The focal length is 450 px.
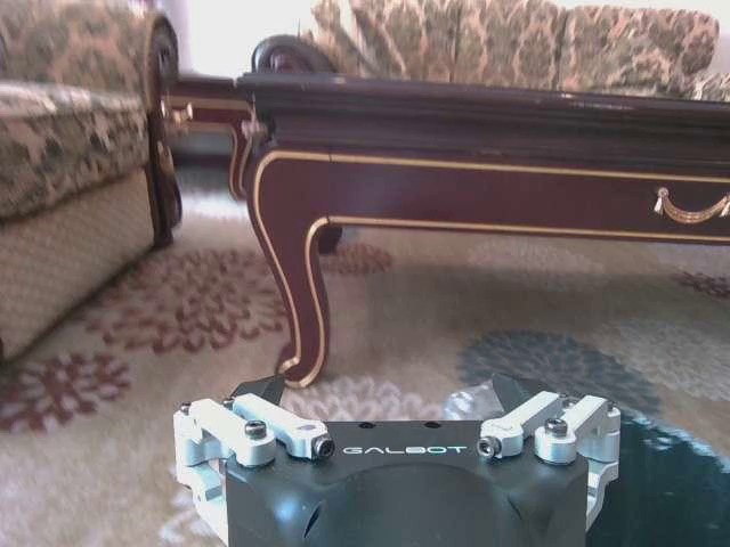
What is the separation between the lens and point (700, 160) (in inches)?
25.51

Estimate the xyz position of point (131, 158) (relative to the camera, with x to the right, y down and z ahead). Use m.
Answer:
(-0.536, -0.276, 1.020)

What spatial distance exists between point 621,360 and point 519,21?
1.86 m

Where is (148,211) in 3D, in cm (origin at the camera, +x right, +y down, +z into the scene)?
(-59.6, -18.7, 122.6)

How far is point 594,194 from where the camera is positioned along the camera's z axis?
0.67m

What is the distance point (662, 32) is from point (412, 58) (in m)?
1.20

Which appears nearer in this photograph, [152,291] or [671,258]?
[152,291]

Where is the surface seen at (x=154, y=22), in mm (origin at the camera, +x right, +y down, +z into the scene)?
(-547, -666, 1152)

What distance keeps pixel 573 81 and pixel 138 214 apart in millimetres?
2037

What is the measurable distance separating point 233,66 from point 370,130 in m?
2.15

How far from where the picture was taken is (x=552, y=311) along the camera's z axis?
113.3 cm

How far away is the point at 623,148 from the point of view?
2.086ft

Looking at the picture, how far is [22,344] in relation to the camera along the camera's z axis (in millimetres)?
764

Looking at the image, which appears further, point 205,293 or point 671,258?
point 671,258

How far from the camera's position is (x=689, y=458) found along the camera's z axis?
1.133 feet

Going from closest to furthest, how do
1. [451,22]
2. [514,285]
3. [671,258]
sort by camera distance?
[514,285], [671,258], [451,22]

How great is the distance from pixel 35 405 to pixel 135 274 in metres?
0.53

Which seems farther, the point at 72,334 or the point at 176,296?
the point at 176,296

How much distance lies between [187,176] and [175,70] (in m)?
1.05

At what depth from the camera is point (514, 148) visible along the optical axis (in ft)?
2.08

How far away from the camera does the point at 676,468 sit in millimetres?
348

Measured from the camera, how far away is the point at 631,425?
374mm

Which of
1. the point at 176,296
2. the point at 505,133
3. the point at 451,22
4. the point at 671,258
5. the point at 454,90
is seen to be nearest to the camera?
the point at 454,90
